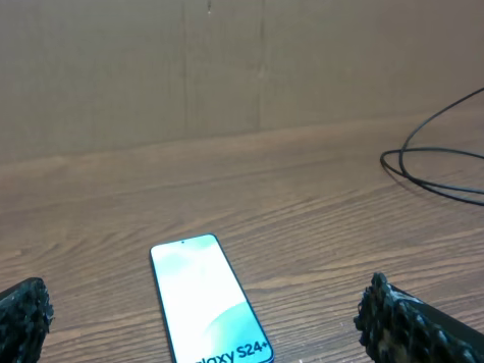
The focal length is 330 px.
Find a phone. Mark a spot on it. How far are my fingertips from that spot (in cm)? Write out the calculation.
Where the fingertips would meet: at (208, 297), depth ≈ 9.5 cm
Phone: at (216, 333), depth ≈ 26.6 cm
Ahead = object depth - fingertip depth = 26.6 - 9.5 = 17.1 cm
Right of the fingertips ≈ 0.5 cm
Down from the fingertips ≈ 9.0 cm
Distance = √(ahead² + right² + down²) = √(17.1² + 0.5² + 9.0²) = 19.3 cm
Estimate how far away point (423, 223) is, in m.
0.40
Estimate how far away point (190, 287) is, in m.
0.31
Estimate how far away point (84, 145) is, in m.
0.58
